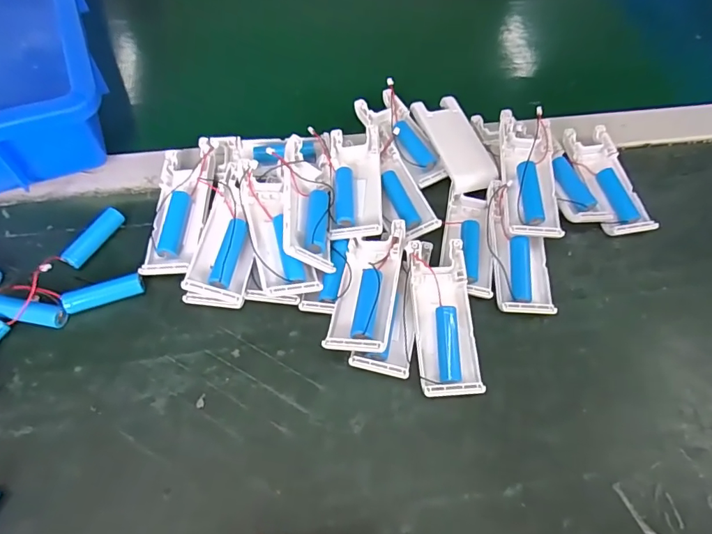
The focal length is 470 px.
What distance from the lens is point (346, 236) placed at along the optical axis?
0.337 meters

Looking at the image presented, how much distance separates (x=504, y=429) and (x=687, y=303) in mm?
179

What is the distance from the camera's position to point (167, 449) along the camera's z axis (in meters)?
0.281

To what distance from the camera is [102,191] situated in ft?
1.211

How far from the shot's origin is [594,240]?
1.226 ft

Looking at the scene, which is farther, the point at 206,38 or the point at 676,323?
the point at 206,38

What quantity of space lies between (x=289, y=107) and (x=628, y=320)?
0.699 m

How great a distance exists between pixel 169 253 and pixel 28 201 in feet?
0.401

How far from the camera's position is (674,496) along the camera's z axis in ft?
0.924

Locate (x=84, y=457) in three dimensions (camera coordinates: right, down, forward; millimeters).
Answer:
(-159, 112, 275)

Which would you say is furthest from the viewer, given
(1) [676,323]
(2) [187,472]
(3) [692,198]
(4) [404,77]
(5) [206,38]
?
(4) [404,77]

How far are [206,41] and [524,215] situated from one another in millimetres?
608

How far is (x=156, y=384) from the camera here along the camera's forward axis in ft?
0.979

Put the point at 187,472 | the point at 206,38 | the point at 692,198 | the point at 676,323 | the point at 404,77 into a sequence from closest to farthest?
the point at 187,472 < the point at 676,323 < the point at 692,198 < the point at 206,38 < the point at 404,77

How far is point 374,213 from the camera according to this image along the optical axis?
13.57 inches

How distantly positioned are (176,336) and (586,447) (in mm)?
273

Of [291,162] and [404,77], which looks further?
[404,77]

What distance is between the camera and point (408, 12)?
872mm

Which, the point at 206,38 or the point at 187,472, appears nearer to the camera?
the point at 187,472

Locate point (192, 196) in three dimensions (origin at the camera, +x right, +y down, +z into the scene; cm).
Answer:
(-12.5, -5.3, 35.8)

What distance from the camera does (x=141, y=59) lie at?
0.672 meters

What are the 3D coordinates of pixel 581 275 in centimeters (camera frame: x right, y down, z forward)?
(17.1, 0.7, 35.6)

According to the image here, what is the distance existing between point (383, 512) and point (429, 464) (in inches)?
1.51
